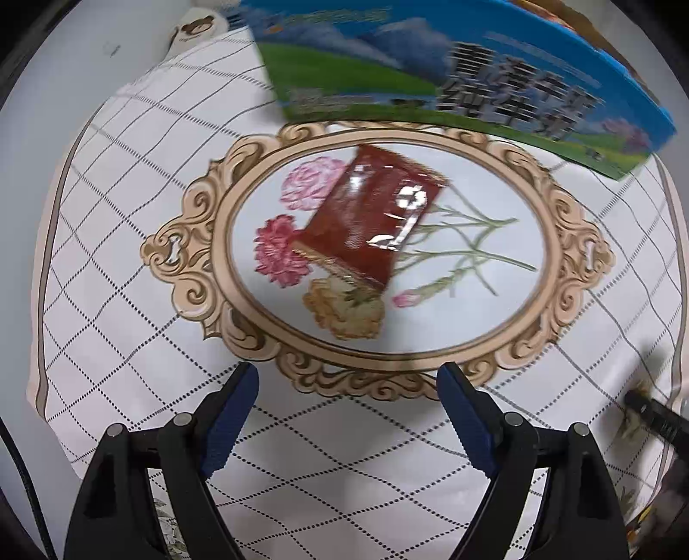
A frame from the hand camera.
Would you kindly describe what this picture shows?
A two-fingered black gripper reaches over a table with a floral, ornately framed design, where a small shiny packet lies near a colourful box printed with a landscape.

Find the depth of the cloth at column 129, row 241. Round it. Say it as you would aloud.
Eighteen centimetres

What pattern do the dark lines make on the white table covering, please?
A criss-cross diamond lattice

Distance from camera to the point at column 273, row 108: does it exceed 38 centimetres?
No

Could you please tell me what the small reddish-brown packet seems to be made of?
It seems to be made of shiny plastic film.

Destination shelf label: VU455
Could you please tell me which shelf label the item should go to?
The item should go to the shelf labelled VU455.

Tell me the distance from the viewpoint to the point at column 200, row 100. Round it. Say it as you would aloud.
Seventeen centimetres

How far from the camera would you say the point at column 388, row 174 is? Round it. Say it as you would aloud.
Sixteen centimetres

